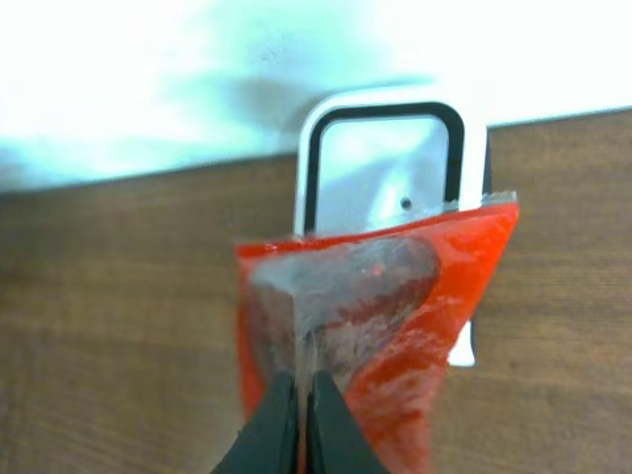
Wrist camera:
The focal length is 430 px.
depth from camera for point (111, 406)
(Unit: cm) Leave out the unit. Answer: 33.0
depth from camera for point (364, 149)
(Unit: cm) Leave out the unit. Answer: 20.1
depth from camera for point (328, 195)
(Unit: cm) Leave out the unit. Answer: 21.0
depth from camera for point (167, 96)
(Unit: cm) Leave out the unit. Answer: 28.5
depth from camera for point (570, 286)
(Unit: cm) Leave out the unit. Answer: 22.2
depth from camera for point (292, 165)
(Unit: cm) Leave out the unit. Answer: 32.5
